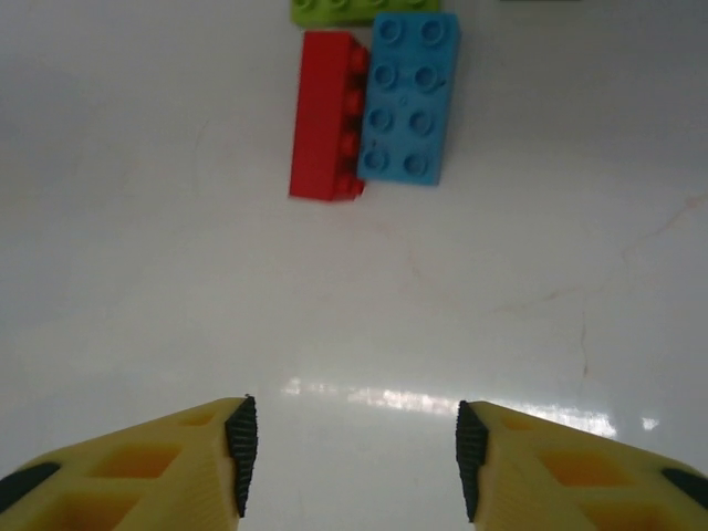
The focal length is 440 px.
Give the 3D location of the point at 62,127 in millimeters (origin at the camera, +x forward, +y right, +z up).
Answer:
(249, -168, 80)

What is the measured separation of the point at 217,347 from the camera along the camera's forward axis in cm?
23.9

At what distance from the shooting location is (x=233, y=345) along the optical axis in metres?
0.235

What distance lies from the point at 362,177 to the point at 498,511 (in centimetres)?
13.4

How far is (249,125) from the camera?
0.211 m

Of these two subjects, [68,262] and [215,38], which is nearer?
[215,38]

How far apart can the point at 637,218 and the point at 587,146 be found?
0.110 feet

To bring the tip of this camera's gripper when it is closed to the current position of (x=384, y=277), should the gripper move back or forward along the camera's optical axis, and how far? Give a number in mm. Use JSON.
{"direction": "forward", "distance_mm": 108}

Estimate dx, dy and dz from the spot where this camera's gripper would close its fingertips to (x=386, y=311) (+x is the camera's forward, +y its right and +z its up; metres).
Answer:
(0.110, 0.015, 0.012)

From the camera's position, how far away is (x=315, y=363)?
0.221m

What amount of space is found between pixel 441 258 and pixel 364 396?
7.9 cm

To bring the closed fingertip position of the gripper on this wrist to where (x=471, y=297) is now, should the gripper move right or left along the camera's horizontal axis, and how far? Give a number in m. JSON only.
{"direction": "right", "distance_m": 0.051}

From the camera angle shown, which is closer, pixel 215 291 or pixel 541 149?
pixel 541 149

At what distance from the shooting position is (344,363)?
0.706 feet

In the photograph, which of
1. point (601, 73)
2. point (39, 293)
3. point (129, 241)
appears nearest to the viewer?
point (601, 73)

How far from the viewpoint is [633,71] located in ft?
0.519

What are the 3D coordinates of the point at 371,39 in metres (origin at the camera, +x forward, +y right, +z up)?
(0.185, 0.008, 0.097)

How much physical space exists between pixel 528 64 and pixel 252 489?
25.4 centimetres

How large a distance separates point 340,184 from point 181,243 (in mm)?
110

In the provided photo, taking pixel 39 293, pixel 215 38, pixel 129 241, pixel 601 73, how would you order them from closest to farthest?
pixel 601 73
pixel 215 38
pixel 129 241
pixel 39 293

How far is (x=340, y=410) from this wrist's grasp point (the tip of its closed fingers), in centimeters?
13.3

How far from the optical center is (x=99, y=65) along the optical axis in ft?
0.769

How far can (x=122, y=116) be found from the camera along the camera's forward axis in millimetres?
235

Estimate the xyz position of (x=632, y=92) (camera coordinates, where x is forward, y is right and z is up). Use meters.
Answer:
(0.159, 0.104, 0.064)

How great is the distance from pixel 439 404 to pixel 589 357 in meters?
0.068

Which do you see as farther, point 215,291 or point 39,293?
point 39,293

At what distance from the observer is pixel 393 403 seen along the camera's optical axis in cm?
21.0
